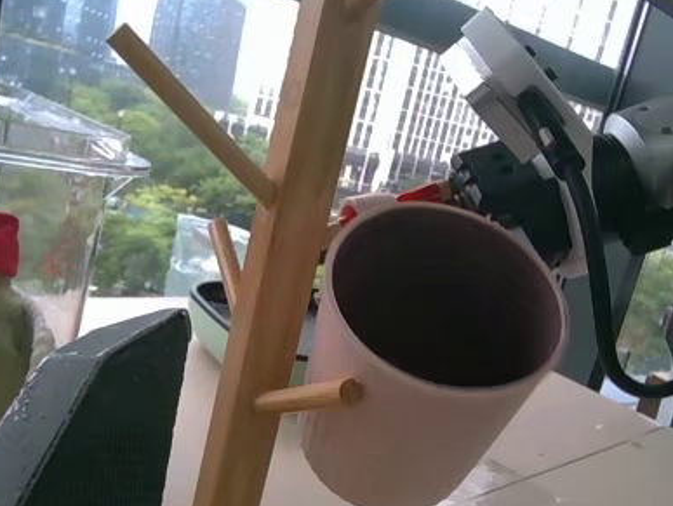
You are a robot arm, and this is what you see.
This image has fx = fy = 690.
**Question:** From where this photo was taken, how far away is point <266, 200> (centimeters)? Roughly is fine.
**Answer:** ~23 cm

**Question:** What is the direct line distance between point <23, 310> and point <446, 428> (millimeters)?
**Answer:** ~199 mm

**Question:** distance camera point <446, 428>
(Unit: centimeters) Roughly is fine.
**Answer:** ~21 cm

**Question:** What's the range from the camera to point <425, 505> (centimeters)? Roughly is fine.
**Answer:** ~26 cm

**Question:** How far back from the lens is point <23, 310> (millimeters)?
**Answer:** ~305 mm

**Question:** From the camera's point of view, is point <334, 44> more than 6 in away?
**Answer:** yes

